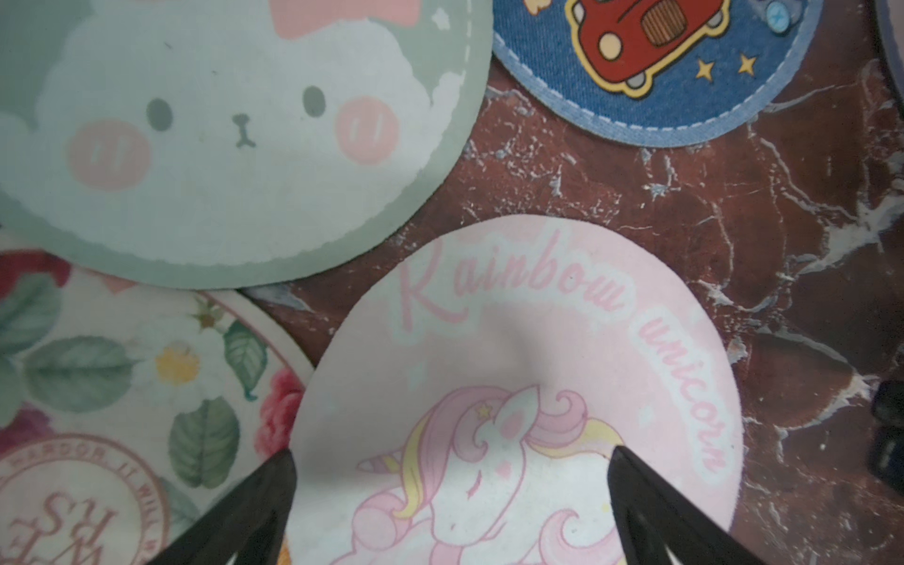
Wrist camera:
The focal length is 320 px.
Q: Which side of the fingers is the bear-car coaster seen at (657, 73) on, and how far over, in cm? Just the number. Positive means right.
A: 8.4
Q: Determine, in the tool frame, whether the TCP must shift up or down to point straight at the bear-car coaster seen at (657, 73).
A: up
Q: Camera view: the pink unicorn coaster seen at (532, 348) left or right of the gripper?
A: right
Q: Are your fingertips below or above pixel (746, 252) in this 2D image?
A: below
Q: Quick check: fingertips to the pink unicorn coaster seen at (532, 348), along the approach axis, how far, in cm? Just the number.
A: 3.5
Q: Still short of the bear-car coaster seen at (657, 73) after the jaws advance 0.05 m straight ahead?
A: yes
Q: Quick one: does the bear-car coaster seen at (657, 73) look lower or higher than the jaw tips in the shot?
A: higher
